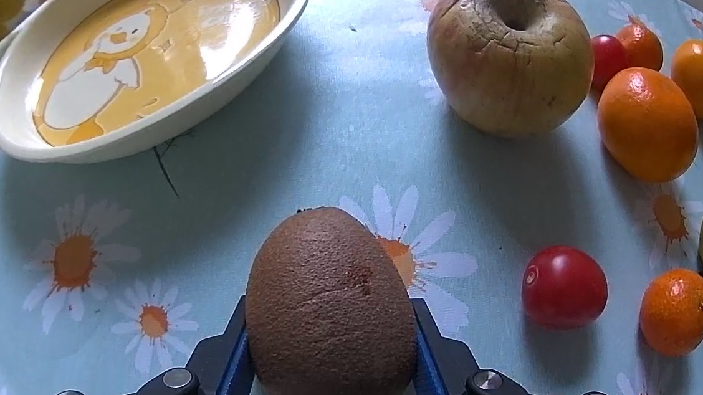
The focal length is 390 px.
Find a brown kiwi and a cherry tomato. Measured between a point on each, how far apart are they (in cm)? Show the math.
Brown kiwi: pixel (331, 329), depth ≈ 8.8 cm
Cherry tomato: pixel (563, 293), depth ≈ 10.6 cm
Gap in the image plane ≈ 7.4 cm
Depth gap = 10.6 - 8.8 = 1.8 cm
Straight-line distance = √(gap in the image plane² + depth gap²) = √(7.4² + 1.8²) = 7.6 cm
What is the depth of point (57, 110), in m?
0.171
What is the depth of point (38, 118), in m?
0.168
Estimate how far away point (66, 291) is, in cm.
13.3
